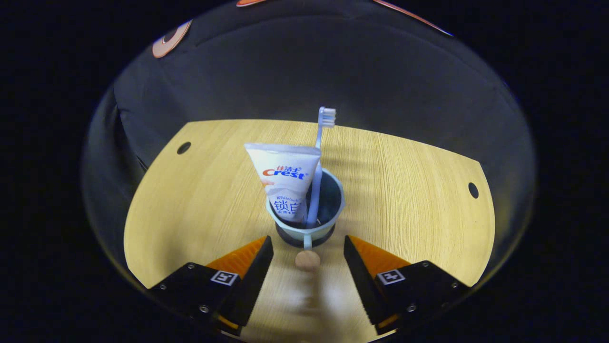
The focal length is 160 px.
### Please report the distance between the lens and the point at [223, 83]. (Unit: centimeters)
29.8 cm.

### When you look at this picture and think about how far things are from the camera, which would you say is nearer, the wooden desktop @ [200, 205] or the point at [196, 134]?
The wooden desktop @ [200, 205].

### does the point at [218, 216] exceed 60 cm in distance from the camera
No.

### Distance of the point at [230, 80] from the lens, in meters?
0.291 m.

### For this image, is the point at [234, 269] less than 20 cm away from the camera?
Yes.

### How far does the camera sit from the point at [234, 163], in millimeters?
349 mm.

